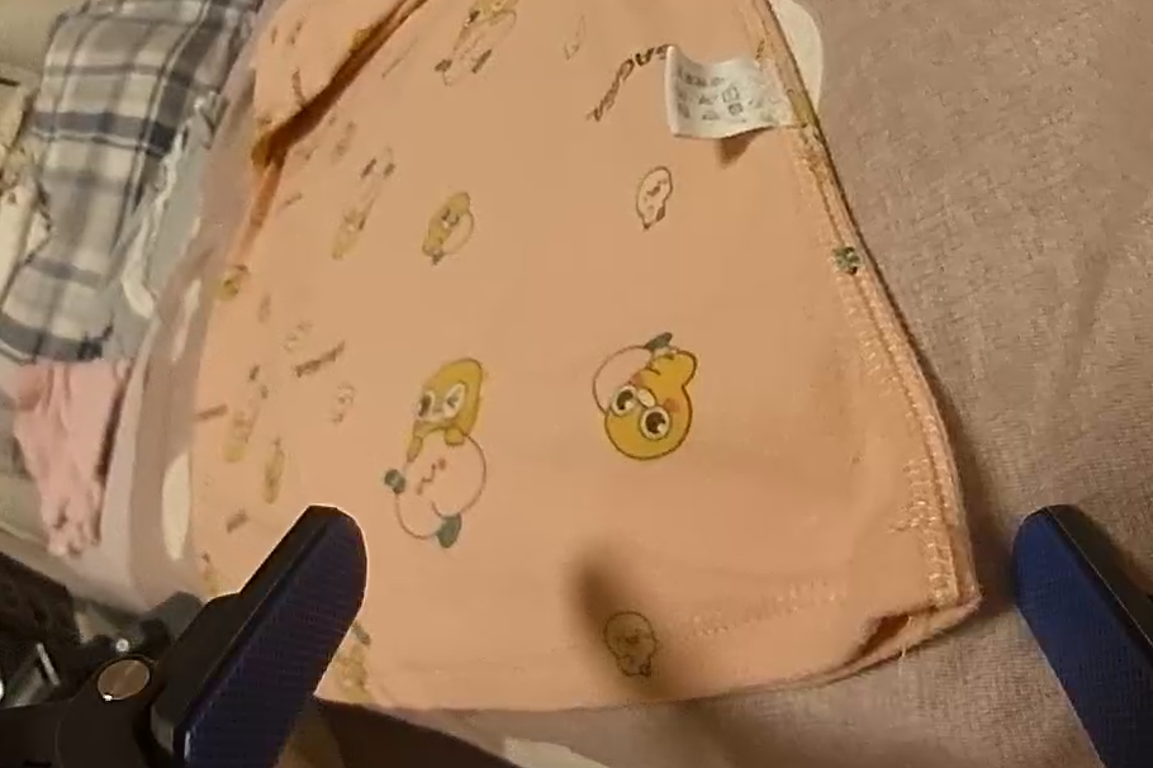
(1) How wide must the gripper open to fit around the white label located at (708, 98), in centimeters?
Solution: 2.3 cm
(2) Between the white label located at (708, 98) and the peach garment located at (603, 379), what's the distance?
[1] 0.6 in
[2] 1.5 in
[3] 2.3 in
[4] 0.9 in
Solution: 3
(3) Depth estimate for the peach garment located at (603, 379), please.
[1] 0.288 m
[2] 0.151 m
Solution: 2
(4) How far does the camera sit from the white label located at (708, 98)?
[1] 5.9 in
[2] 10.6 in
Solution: 1
